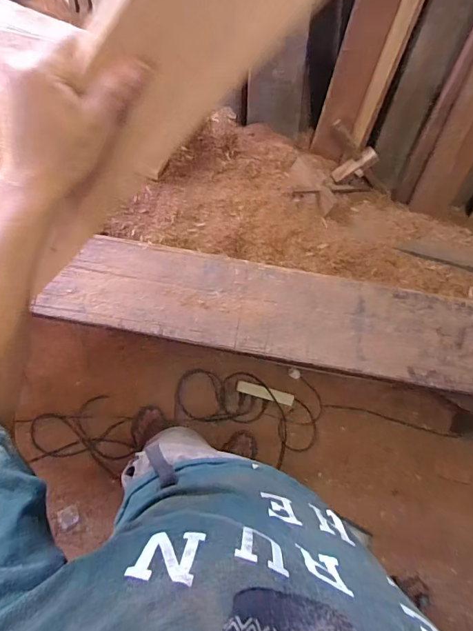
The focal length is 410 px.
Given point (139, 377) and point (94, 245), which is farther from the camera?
point (139, 377)

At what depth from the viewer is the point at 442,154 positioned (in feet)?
3.762

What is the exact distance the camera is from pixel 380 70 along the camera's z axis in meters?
1.042

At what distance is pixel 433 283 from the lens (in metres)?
1.170

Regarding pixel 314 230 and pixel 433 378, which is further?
pixel 314 230

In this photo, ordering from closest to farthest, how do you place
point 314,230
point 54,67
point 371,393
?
point 54,67 < point 314,230 < point 371,393

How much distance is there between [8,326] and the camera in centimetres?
36.0

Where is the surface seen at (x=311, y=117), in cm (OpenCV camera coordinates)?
(23.3, -61.8, 127.1)

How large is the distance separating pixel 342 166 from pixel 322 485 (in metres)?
1.134

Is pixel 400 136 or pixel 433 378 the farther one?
pixel 400 136

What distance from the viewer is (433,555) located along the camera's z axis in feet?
5.122

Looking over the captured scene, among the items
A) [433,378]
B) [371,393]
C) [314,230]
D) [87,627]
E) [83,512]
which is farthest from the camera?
[371,393]

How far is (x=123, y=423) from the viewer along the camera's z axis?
1531mm

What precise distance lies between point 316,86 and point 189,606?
1348 millimetres

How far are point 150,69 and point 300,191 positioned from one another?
0.908m

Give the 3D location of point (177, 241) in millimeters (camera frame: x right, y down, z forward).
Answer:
(-155, -194, 1076)

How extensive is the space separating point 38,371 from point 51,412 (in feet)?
0.525

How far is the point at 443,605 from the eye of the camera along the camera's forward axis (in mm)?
1531

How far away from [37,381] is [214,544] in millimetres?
1446

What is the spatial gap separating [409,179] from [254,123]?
521 mm

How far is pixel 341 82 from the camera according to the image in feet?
3.531

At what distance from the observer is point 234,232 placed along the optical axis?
1.086 meters

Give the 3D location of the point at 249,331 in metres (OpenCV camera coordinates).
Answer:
(0.028, 0.032, 0.864)
